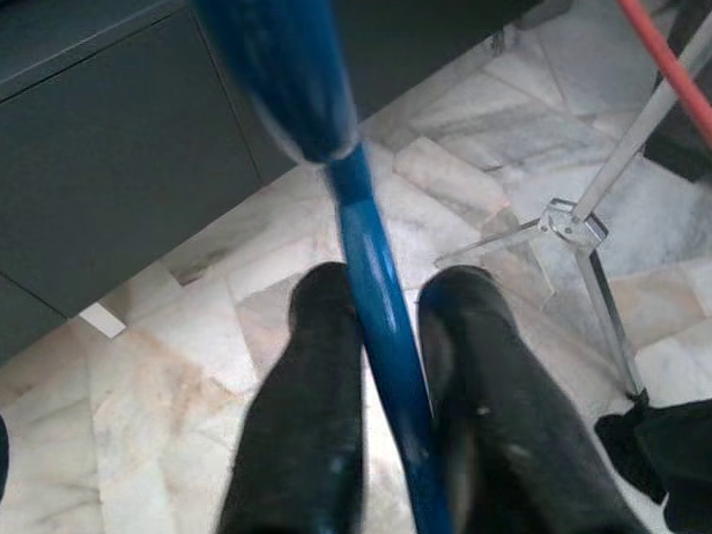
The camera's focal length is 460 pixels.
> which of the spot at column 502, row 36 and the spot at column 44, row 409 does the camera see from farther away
The spot at column 502, row 36 is the more distant one.
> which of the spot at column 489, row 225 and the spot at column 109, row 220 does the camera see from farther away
The spot at column 489, row 225 is the more distant one.
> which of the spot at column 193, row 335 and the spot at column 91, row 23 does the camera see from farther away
The spot at column 193, row 335 is the more distant one.
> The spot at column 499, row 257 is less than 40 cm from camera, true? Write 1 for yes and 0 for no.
0
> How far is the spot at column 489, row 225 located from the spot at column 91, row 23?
Around 73.8 cm, point to point.
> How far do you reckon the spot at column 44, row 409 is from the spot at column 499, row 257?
Looks like 90.3 cm.
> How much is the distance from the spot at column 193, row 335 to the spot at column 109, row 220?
About 32.4 cm apart.
